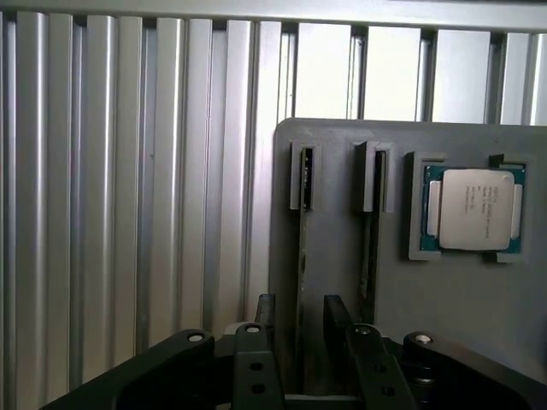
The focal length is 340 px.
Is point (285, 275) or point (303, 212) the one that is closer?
point (303, 212)

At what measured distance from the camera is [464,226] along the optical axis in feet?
0.571

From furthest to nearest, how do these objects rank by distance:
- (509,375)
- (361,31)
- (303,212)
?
(361,31), (303,212), (509,375)

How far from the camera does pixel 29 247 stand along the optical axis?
198 mm

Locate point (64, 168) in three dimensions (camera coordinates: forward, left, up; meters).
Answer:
(0.196, 0.123, 0.024)

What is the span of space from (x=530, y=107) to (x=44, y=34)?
285mm

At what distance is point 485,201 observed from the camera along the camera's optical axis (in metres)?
0.173

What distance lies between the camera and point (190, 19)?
0.629 feet

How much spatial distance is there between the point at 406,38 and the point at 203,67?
117 mm

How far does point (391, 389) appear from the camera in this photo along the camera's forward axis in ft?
0.243

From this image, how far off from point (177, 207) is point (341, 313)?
113mm

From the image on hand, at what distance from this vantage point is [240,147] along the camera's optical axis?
0.195 metres

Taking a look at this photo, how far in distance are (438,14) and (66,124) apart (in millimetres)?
224

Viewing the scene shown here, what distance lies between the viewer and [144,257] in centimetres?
19.9

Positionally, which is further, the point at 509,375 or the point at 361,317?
the point at 361,317

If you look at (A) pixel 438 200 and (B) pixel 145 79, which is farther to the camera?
(B) pixel 145 79

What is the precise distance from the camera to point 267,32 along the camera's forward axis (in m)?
0.191

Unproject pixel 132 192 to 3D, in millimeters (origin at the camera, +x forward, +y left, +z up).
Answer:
(196, 82, 10)

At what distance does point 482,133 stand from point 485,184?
0.109 ft

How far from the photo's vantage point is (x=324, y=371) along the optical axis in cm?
19.3

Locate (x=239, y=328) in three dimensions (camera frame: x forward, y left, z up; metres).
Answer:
(0.110, 0.011, -0.039)

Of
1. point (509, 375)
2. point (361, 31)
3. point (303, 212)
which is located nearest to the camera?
point (509, 375)

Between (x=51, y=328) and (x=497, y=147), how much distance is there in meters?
0.280
